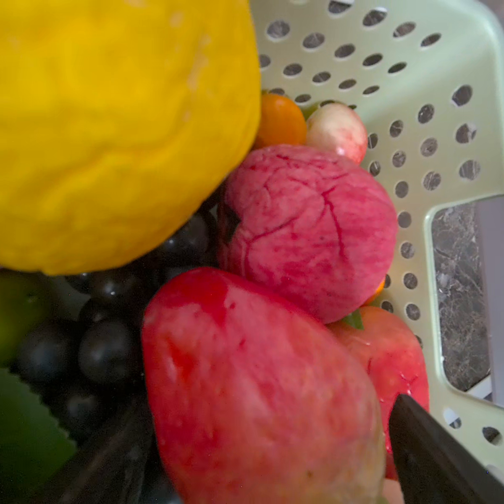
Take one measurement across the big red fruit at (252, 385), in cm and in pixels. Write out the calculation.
Physical span ≈ 5.8 cm
Edge pixels: (146, 385), (374, 385)
Span in the image = 374 - 146 = 228 px
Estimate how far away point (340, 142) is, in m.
0.134
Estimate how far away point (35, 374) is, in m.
0.078
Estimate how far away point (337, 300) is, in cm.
9.7
